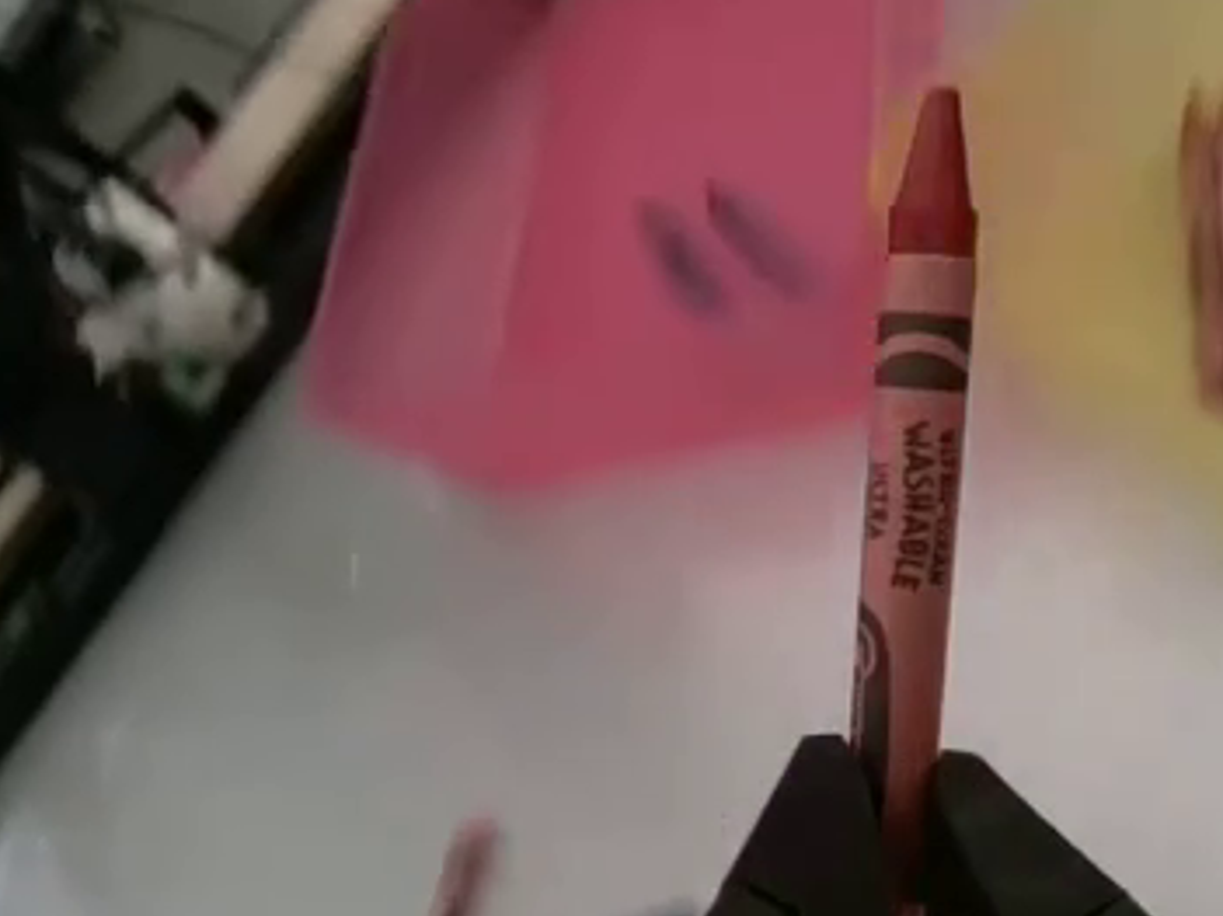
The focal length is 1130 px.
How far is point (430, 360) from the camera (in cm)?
40.9
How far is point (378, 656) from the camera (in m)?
0.428
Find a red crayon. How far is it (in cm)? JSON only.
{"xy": [911, 499], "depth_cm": 9.7}
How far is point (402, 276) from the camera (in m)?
0.408
